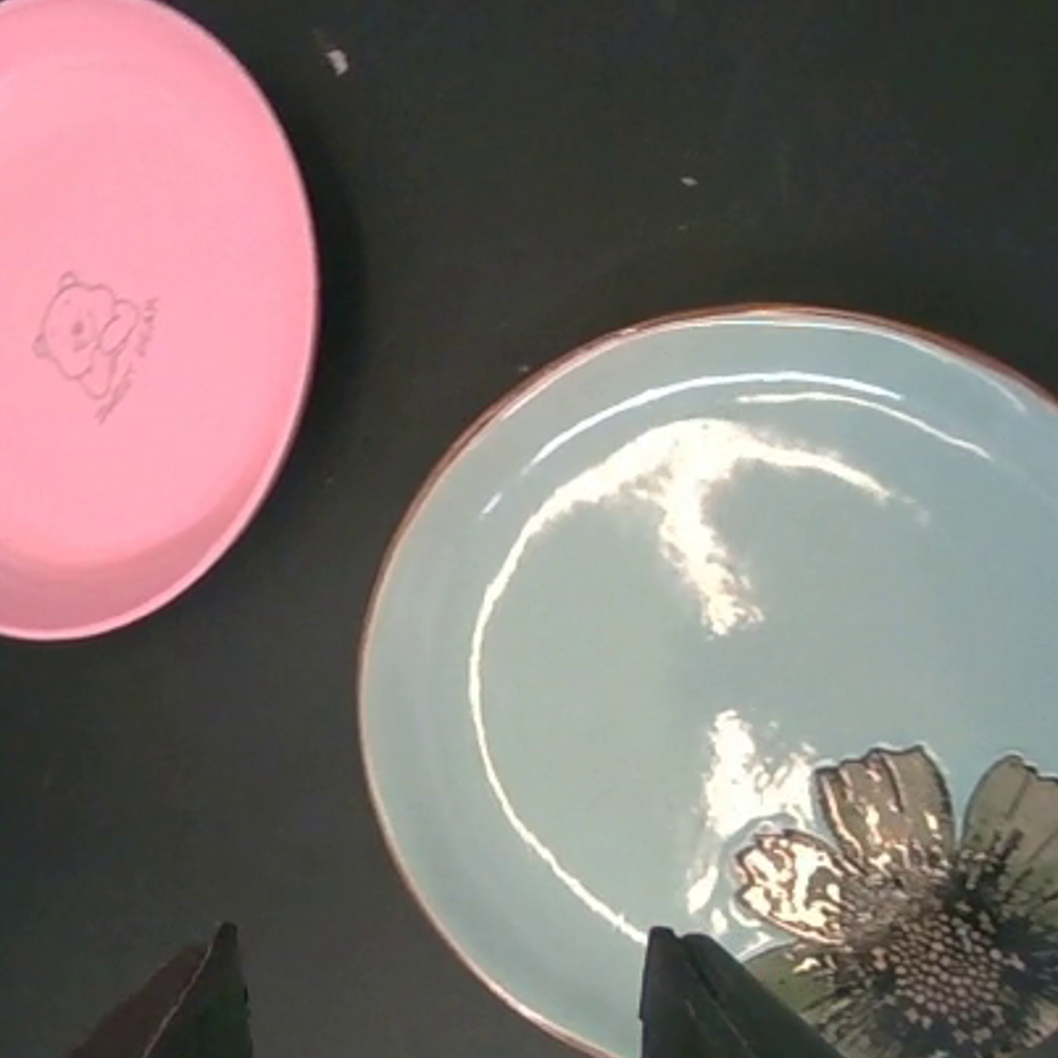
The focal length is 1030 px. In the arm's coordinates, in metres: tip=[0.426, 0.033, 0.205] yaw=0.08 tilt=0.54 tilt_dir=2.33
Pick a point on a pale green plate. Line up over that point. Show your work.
Pale green plate: pixel (769, 682)
Going straight down, the gripper lands at: (695, 727)
Error right in the picture: about 0.019 m
Error up in the picture: about 0.013 m
Picture right, in the arm's axes = (cos(yaw), sin(yaw)) = (cos(0.08), sin(0.08)) = (0.997, 0.080)
Picture up, in the arm's axes = (-sin(yaw), cos(yaw)) = (-0.080, 0.997)
Move = error right * picture right + error up * picture up = 0.019 * (0.997, 0.080) + 0.013 * (-0.080, 0.997) = (0.018, 0.014) m
Target = tip + move = (0.426, 0.033) + (0.018, 0.014) = (0.444, 0.047) m
Distance to move = sqrt(0.018^2 + 0.014^2) = 0.023 m
Lined up already (within 0.02 m)? 0.023 >= 0.02, so no
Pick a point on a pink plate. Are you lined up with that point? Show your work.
Pink plate: pixel (69, 311)
Going straight down, the gripper lands at: (695, 727)
Error right in the picture: about -0.204 m
Error up in the picture: about 0.130 m
Picture right, in the arm's axes = (cos(yaw), sin(yaw)) = (cos(0.08), sin(0.08)) = (0.997, 0.080)
Picture up, in the arm's axes = (-sin(yaw), cos(yaw)) = (-0.080, 0.997)
Move = error right * picture right + error up * picture up = -0.204 * (0.997, 0.080) + 0.130 * (-0.080, 0.997) = (-0.214, 0.113) m
Target = tip + move = (0.426, 0.033) + (-0.214, 0.113) = (0.212, 0.146) m
Distance to move = sqrt((-0.214)^2 + 0.113^2) = 0.242 m
Lined up (within 0.02 m)? 0.242 >= 0.02, so no
